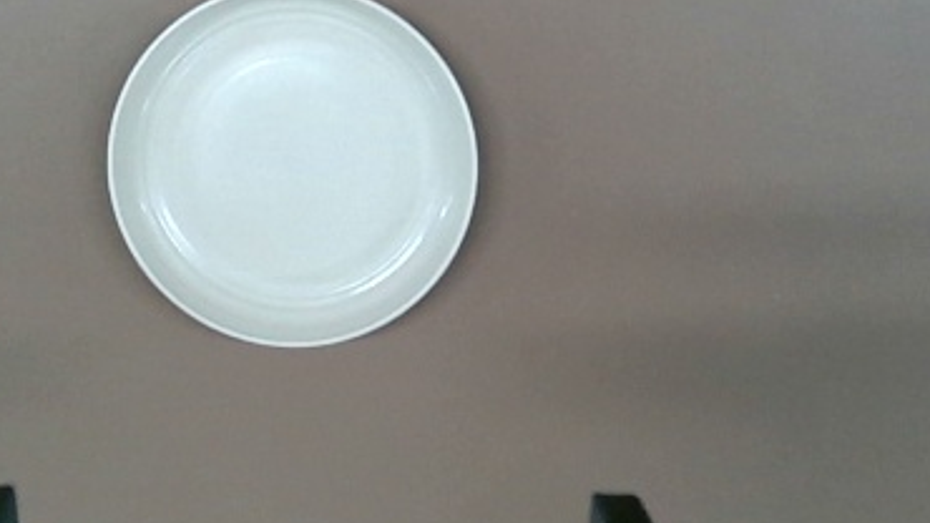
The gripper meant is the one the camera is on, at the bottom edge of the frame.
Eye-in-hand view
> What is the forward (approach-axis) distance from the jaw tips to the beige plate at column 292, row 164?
approximately 38.3 cm
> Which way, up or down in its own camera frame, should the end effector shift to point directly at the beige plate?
up
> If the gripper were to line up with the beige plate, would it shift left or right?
left
